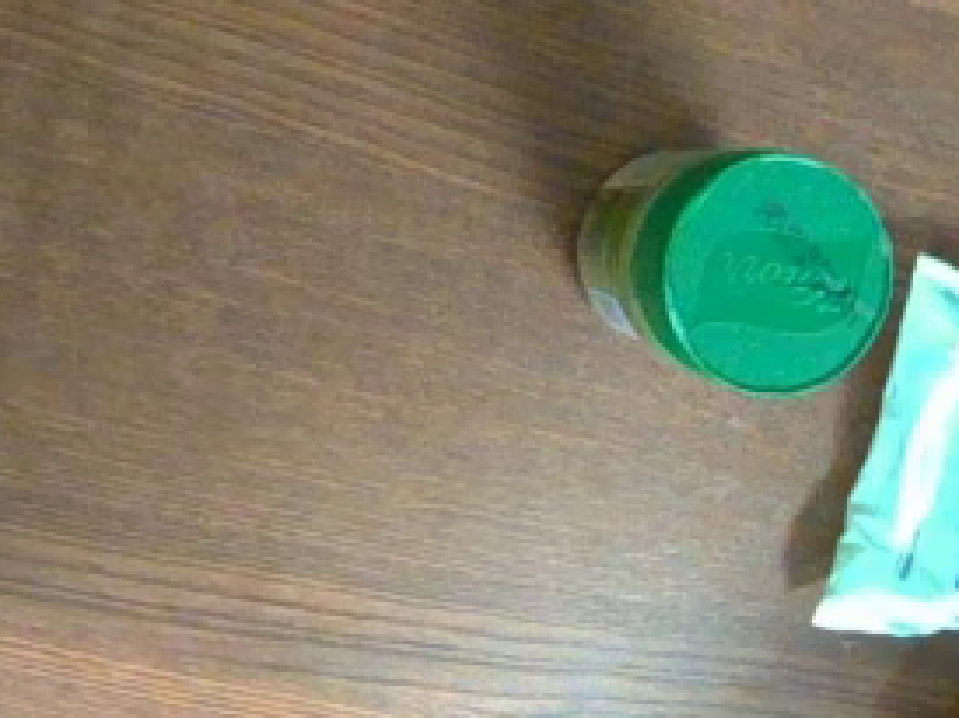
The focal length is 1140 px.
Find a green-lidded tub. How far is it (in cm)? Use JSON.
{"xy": [729, 236], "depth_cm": 29.7}
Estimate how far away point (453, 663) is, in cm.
38.1
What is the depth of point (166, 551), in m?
0.365
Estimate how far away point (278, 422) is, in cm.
37.0
